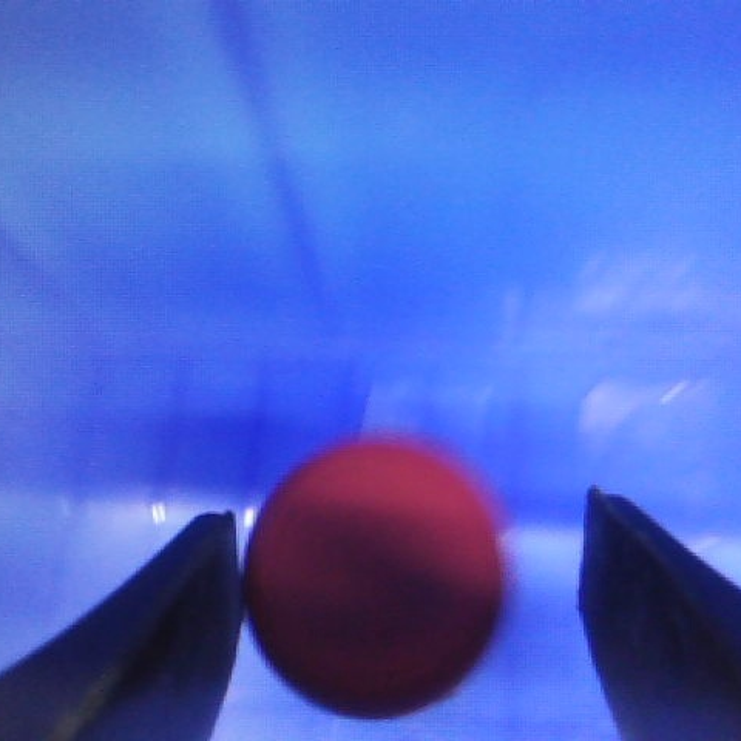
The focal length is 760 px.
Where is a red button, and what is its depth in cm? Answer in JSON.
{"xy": [374, 576], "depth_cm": 10.9}
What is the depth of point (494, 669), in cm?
17.3
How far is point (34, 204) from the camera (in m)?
0.15
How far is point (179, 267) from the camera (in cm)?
16.8
